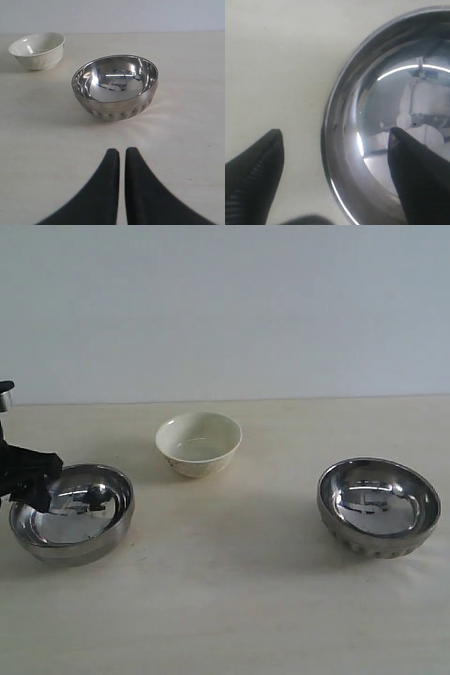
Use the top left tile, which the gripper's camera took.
To grasp the ribbed bowl at (114, 86), the jaws have to slide left.
The remaining forward travel before the fingers are even with the ribbed bowl at (114, 86) is twenty-seven centimetres.
